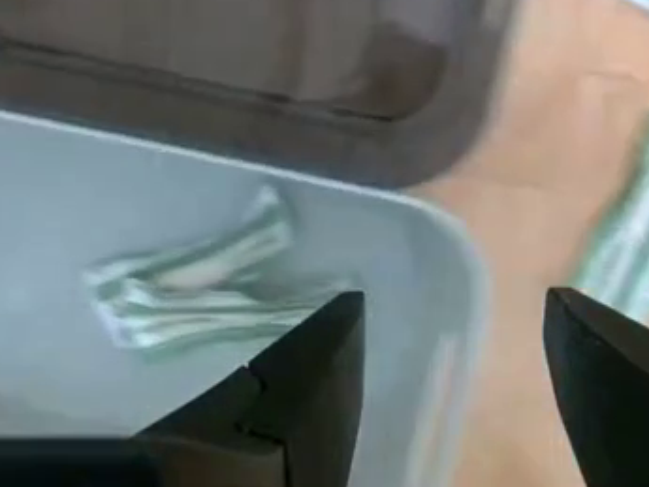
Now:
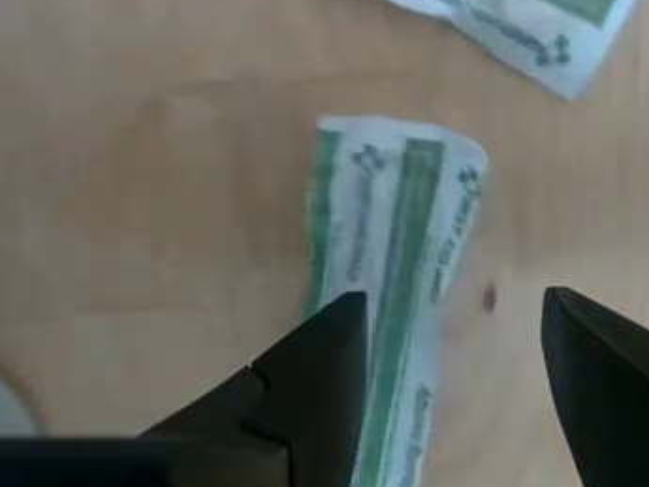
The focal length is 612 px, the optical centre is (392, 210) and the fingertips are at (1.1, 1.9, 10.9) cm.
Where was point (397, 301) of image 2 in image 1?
out of view
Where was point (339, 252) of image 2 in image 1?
out of view
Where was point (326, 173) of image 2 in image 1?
out of view
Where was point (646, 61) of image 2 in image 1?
out of view
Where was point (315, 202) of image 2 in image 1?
[644, 145]
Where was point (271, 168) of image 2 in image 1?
[628, 123]
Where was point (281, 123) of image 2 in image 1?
[642, 100]
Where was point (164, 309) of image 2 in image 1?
[541, 188]
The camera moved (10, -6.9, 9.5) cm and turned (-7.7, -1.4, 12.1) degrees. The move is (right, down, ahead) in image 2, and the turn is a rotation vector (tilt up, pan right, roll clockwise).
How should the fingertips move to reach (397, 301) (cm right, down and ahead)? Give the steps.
In image 1: out of view, so can't triangulate
Estimated depth ≈ 12.0 cm
Right of the camera = (x - centre x) · depth / focal length = (397 - 392) · 12.0 / 612 = 0.1 cm
Down from the camera = (y - centre y) · depth / focal length = (301 - 210) · 12.0 / 612 = 1.8 cm
From the fingertips = (right, down, depth) - fingertips = (0.1, 1.8, 12.0) - (1.1, 1.9, 10.9) = (-1.0, -0.1, 1.1) cm
Between the fingers? maybe
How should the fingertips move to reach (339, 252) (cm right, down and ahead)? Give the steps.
In image 1: out of view, so can't triangulate
Estimated depth ≈ 11.7 cm
Right of the camera = (x - centre x) · depth / focal length = (339 - 392) · 11.7 / 612 = -1.0 cm
Down from the camera = (y - centre y) · depth / focal length = (252 - 210) · 11.7 / 612 = 0.8 cm
From the fingertips = (right, down, depth) - fingertips = (-1.0, 0.8, 11.7) - (1.1, 1.9, 10.9) = (-2.1, -1.1, 0.8) cm
Between the fingers? maybe
